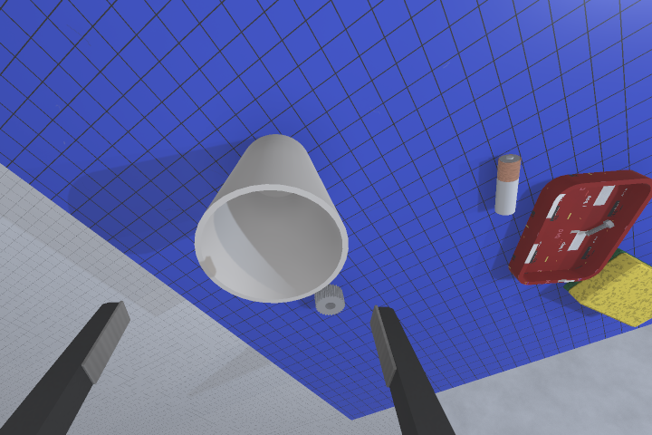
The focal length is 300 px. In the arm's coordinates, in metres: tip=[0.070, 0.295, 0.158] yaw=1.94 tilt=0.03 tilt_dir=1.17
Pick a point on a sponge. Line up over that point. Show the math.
Sponge: pixel (627, 290)
Spot straight below the gripper: (268, 152)
Gap right in the picture ≈ 0.347 m
Gap up in the picture ≈ -0.125 m
Picture right, in the arm's axes = (cos(yaw), sin(yaw)) = (cos(1.94), sin(1.94)) = (-0.361, 0.933)
Picture up, in the arm's axes = (-sin(yaw), cos(yaw)) = (-0.933, -0.361)
Move = gap right · picture right + gap up · picture up = 0.347 · (-0.361, 0.933) + (-0.125) · (-0.933, -0.361) = (-0.009, 0.369) m
New position = tip + move = (0.070, 0.295) + (-0.009, 0.369) = (0.061, 0.664) m
Length of the move = √((-0.009)² + 0.369²) = 0.369 m
Lined up before the move (within 0.02 m)? 0.369 ≥ 0.02, so no
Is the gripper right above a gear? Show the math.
Gear: pixel (330, 300)
Spot straight below the gripper: (268, 152)
Gap right in the picture ≈ 0.061 m
Gap up in the picture ≈ -0.150 m
Picture right, in the arm's axes = (cos(yaw), sin(yaw)) = (cos(1.94), sin(1.94)) = (-0.361, 0.933)
Picture up, in the arm's axes = (-sin(yaw), cos(yaw)) = (-0.933, -0.361)
Move = gap right · picture right + gap up · picture up = 0.061 · (-0.361, 0.933) + (-0.150) · (-0.933, -0.361) = (0.118, 0.111) m
New position = tip + move = (0.070, 0.295) + (0.118, 0.111) = (0.188, 0.406) m
Length of the move = √(0.118² + 0.111²) = 0.162 m
Lined up (within 0.02 m)? 0.162 ≥ 0.02, so no
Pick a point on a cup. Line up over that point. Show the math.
Cup: pixel (272, 227)
Spot straight below the gripper: (268, 152)
Gap right in the picture ≈ 0.004 m
Gap up in the picture ≈ -0.043 m
Picture right, in the arm's axes = (cos(yaw), sin(yaw)) = (cos(1.94), sin(1.94)) = (-0.361, 0.933)
Picture up, in the arm's axes = (-sin(yaw), cos(yaw)) = (-0.933, -0.361)
Move = gap right · picture right + gap up · picture up = 0.004 · (-0.361, 0.933) + (-0.043) · (-0.933, -0.361) = (0.039, 0.019) m
New position = tip + move = (0.070, 0.295) + (0.039, 0.019) = (0.109, 0.314) m
Length of the move = √(0.039² + 0.019²) = 0.043 m
Lined up before the move (within 0.02 m)? 0.043 ≥ 0.02, so no
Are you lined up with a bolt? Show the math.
Bolt: pixel (601, 227)
Spot straight below the gripper: (268, 152)
Gap right in the picture ≈ 0.298 m
Gap up in the picture ≈ -0.063 m
Picture right, in the arm's axes = (cos(yaw), sin(yaw)) = (cos(1.94), sin(1.94)) = (-0.361, 0.933)
Picture up, in the arm's axes = (-sin(yaw), cos(yaw)) = (-0.933, -0.361)
Move = gap right · picture right + gap up · picture up = 0.298 · (-0.361, 0.933) + (-0.063) · (-0.933, -0.361) = (-0.049, 0.301) m
New position = tip + move = (0.070, 0.295) + (-0.049, 0.301) = (0.021, 0.596) m
Length of the move = √((-0.049)² + 0.301²) = 0.305 m
Lined up (within 0.02 m)? 0.305 ≥ 0.02, so no
